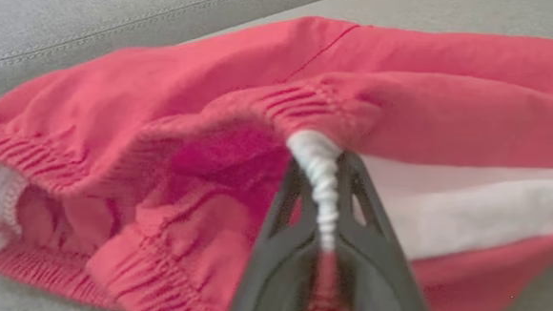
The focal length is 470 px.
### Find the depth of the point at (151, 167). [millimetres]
roughly 147 mm

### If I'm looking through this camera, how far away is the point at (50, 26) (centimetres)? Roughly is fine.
roughly 47 cm

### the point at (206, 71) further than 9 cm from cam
yes

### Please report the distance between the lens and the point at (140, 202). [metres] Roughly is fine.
roughly 0.15 m

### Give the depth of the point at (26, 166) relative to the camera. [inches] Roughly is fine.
roughly 6 in

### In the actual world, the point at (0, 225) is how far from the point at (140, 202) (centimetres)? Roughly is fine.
roughly 6 cm

